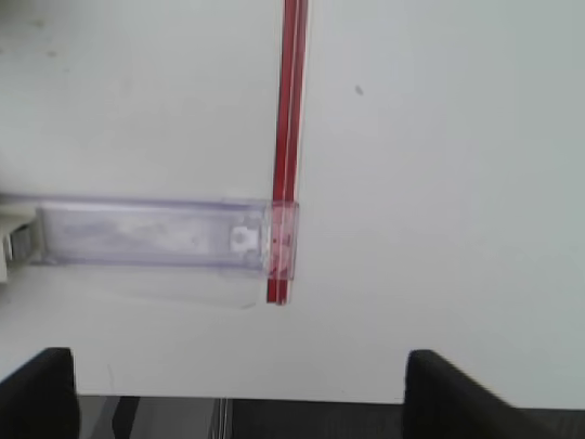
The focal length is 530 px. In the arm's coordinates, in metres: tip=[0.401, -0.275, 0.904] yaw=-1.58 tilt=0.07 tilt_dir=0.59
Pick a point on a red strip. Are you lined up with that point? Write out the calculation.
Red strip: pixel (289, 146)
Going straight down, the gripper lands at: (249, 219)
Offset right in the image ~ 0.018 m
Offset up in the image ~ 0.034 m
Image right, in the arm's axes = (cos(yaw), sin(yaw)) = (cos(-1.58), sin(-1.58)) = (-0.009, -1.000)
Image up, in the arm's axes = (-sin(yaw), cos(yaw)) = (1.000, -0.009)
Move = offset right * image right + offset up * image up = 0.018 * (-0.009, -1.000) + 0.034 * (1.000, -0.009) = (0.034, -0.018) m
Target = tip + move = (0.401, -0.275) + (0.034, -0.018) = (0.435, -0.293) m
Distance to move = sqrt(0.034**2 + (-0.018)**2) = 0.038 m
Lined up (within 0.02 m)? 0.038 >= 0.02, so no
